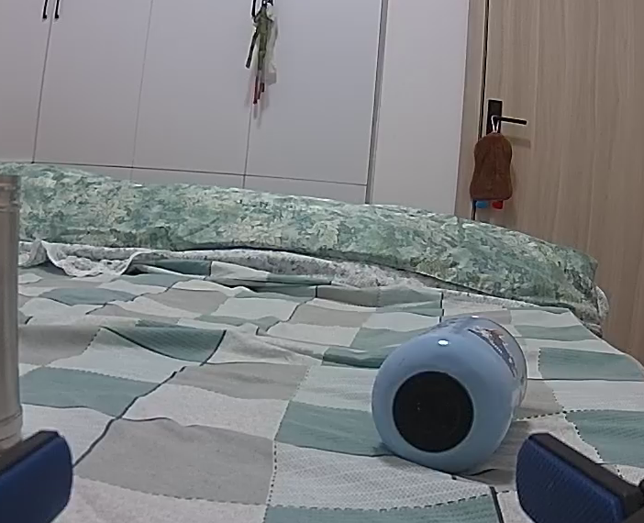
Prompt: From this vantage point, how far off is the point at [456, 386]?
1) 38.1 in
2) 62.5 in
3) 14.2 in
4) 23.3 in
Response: 3

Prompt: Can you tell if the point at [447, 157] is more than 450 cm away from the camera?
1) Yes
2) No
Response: 2

